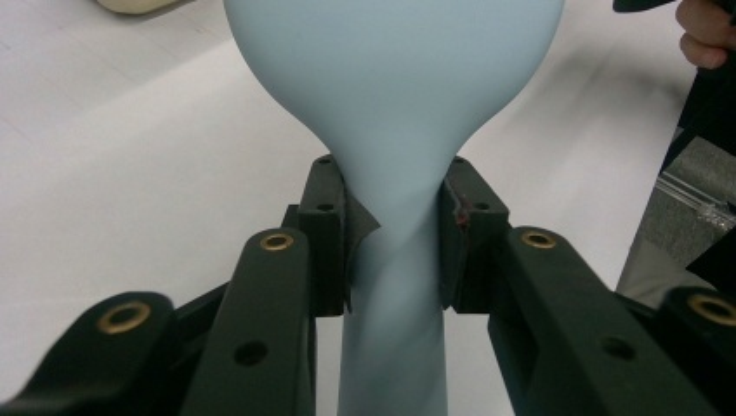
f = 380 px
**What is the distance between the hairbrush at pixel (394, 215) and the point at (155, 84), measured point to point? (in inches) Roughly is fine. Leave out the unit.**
8

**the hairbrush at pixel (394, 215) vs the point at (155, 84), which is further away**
point at (155, 84)

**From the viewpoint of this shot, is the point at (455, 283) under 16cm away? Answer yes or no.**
yes

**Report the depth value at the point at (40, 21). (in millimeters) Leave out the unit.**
233

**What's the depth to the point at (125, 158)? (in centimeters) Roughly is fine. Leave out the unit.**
19

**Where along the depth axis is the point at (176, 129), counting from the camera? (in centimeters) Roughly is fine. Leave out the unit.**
20

